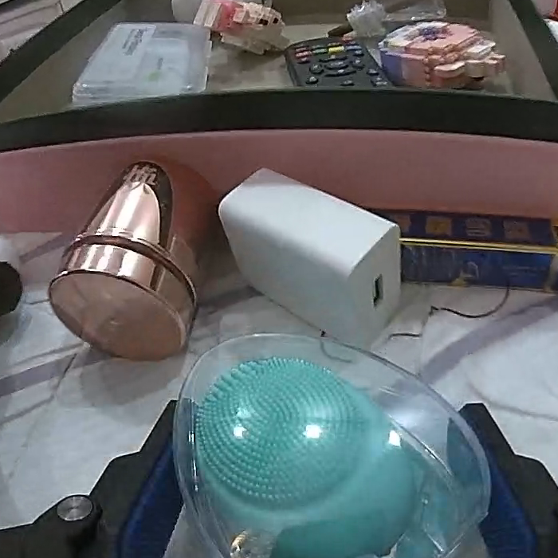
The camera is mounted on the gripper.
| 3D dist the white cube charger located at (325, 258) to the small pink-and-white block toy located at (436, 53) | 14.2cm |
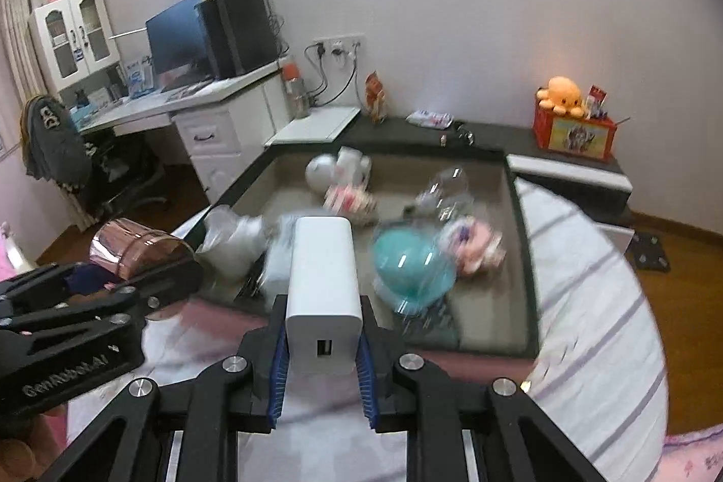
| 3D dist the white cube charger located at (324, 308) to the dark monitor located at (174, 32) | 177.4cm |
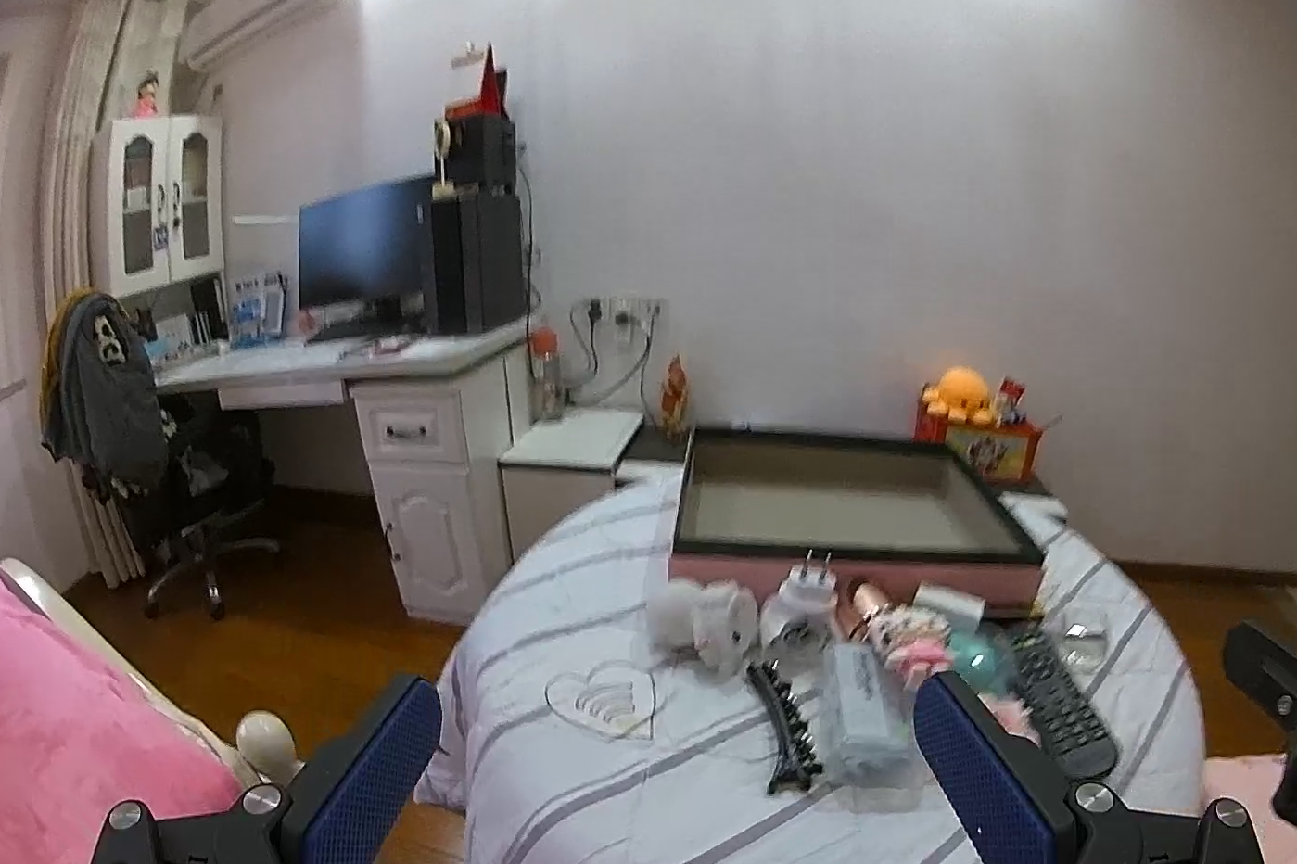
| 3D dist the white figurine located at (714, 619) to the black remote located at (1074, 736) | 23.6cm |
